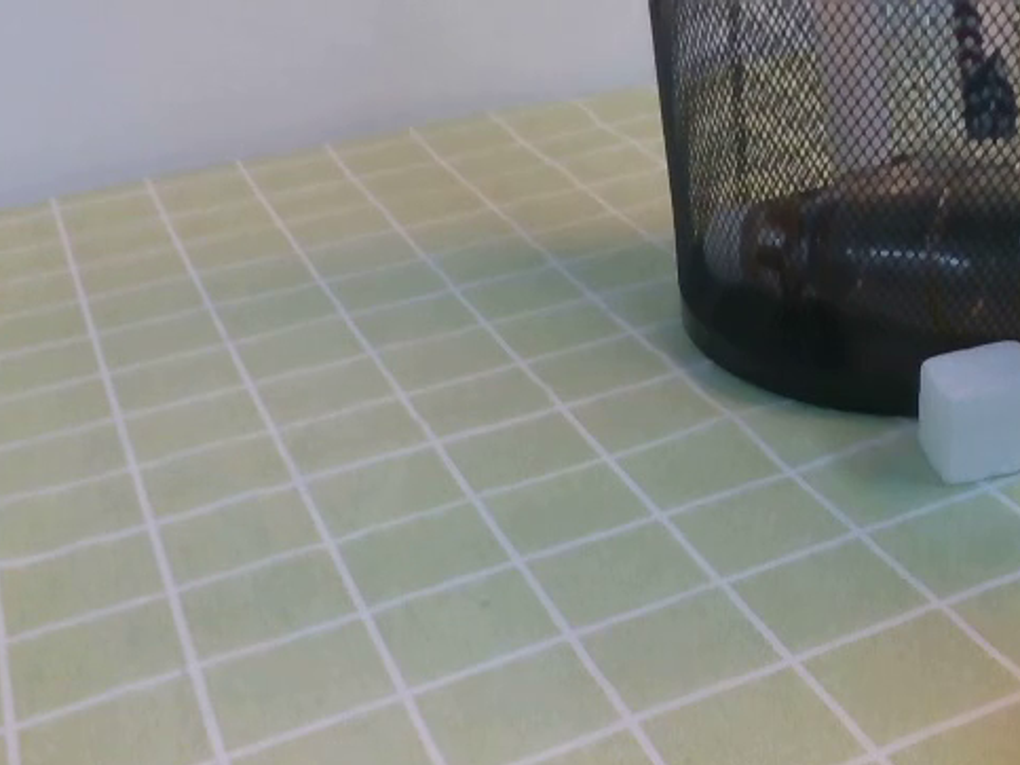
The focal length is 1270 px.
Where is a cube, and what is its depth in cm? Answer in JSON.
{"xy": [987, 396], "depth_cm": 37.8}
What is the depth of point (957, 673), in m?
0.330
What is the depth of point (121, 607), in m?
0.375
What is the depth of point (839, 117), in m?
0.394
